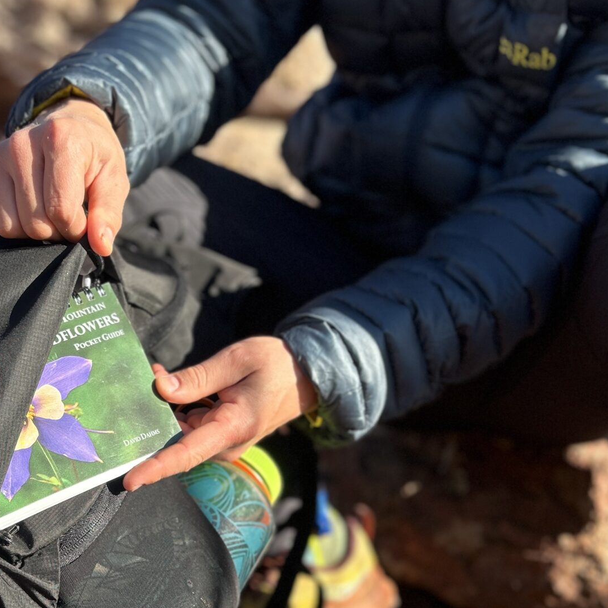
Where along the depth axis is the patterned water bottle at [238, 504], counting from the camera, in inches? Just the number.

38.1

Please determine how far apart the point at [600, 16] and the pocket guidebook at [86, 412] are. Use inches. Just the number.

18.7

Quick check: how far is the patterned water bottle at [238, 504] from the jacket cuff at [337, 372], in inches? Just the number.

4.1

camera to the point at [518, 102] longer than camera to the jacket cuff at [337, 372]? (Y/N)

Y.

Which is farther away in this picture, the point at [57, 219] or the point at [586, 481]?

point at [586, 481]

